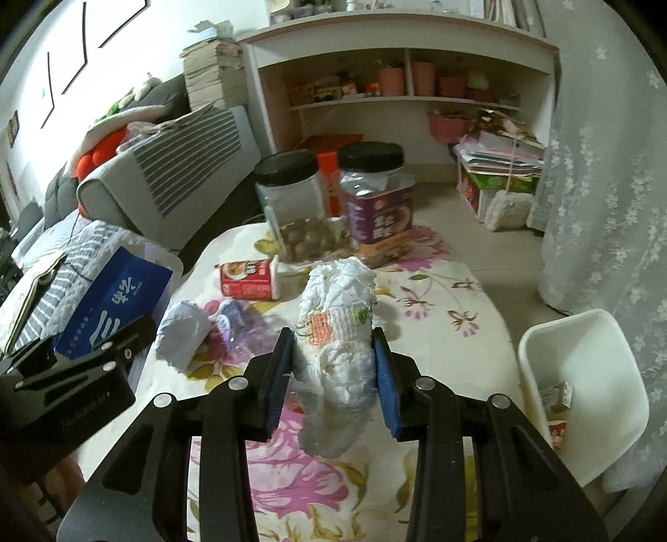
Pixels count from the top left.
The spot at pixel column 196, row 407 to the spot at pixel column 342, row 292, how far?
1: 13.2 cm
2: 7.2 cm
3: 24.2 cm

2

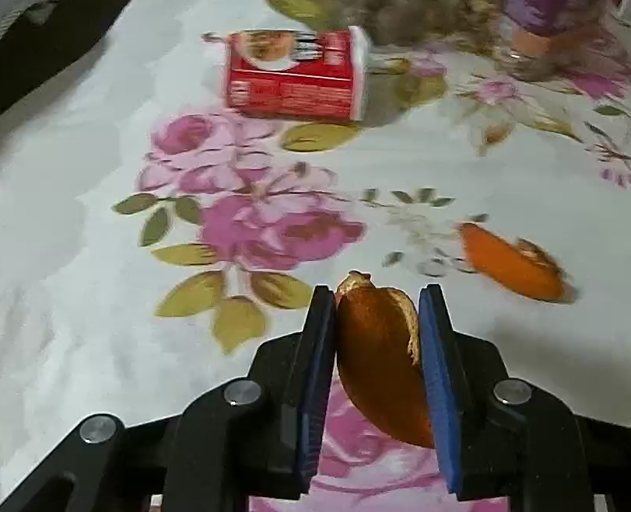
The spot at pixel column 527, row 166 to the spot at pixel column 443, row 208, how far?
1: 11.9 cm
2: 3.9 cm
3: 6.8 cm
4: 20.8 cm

3

